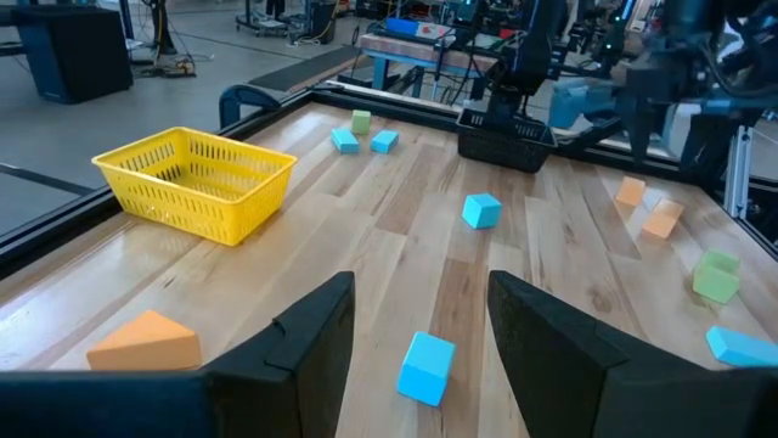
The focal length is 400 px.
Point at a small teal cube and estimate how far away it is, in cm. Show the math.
Pixel: (428, 360)
Edges: (416, 399), (436, 338)
Size in pixels = sqrt((436 - 416)^2 + (399 - 338)^2) = 64 px
Actual size ≈ 4.2 cm
Depth = focal length * actual size / size in pixels = 400 * 4.2 / 64 = 26.2 cm
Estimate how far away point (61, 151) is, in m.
2.445
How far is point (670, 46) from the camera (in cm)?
40.6
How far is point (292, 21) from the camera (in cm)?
560.7
